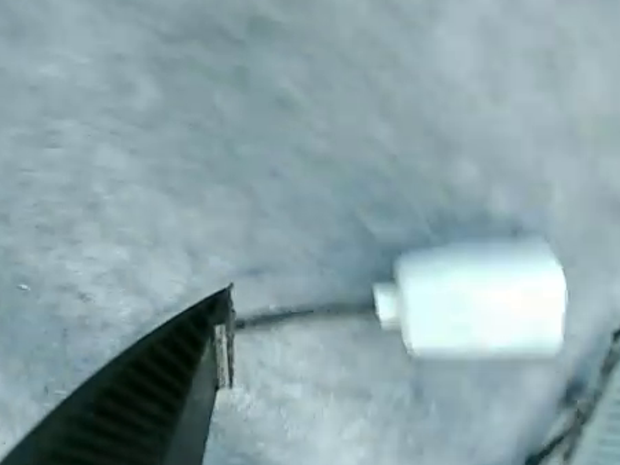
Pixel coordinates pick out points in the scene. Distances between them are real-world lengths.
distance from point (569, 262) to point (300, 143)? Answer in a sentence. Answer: The segment joining point (569, 262) and point (300, 143) has a length of 4.1 inches.
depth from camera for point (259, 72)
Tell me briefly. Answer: Point (259, 72) has a depth from the camera of 8.0 inches.
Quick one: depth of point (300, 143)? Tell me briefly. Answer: The camera sees point (300, 143) at a depth of 8.3 inches.
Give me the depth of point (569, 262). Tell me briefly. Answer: Point (569, 262) sits 9.0 inches from the camera.
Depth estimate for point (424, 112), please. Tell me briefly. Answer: The camera is separated from point (424, 112) by 8.2 inches.
